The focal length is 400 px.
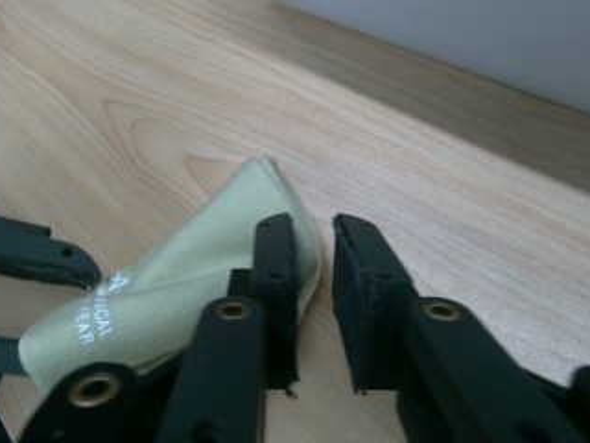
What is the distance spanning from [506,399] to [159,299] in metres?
0.074

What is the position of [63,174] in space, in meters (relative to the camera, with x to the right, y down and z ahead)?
(-0.116, -0.024, 0.195)

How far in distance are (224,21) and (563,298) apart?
0.618ft

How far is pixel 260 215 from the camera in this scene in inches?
4.32

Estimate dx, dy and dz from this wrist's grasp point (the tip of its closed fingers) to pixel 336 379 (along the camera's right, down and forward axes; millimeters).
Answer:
(9, 42, 11)

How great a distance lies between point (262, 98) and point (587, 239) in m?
0.128

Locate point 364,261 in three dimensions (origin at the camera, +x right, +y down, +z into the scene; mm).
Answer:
(14, 8, 84)

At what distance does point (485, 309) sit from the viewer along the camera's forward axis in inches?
4.70

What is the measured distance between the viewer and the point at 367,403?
0.390 feet

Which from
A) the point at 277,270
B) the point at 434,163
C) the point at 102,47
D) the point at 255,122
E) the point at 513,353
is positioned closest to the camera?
the point at 277,270

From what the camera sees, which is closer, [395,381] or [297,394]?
[395,381]

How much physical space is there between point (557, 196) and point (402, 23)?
7.8 centimetres

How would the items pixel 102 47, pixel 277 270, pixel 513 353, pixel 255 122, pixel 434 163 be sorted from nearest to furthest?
pixel 277 270 < pixel 513 353 < pixel 434 163 < pixel 255 122 < pixel 102 47

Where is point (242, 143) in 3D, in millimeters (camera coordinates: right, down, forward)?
(-22, -33, 169)

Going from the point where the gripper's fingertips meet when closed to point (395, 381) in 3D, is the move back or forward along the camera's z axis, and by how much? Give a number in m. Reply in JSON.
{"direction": "back", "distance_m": 0.034}

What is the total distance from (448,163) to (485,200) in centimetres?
1.8

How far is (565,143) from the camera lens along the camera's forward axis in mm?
131

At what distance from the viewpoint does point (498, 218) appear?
0.420ft

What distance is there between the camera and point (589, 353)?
109 mm

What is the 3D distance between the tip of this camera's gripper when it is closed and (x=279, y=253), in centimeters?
3.0

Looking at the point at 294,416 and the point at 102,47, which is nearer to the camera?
the point at 294,416

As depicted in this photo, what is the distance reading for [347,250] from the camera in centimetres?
9.2

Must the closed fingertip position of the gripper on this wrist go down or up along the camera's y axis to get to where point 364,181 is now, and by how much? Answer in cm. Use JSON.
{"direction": "up", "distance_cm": 2.1}

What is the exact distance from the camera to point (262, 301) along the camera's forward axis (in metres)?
0.073

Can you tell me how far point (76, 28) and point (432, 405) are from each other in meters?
0.281

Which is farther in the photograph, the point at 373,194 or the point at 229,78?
the point at 229,78

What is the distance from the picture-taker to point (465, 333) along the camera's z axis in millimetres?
65
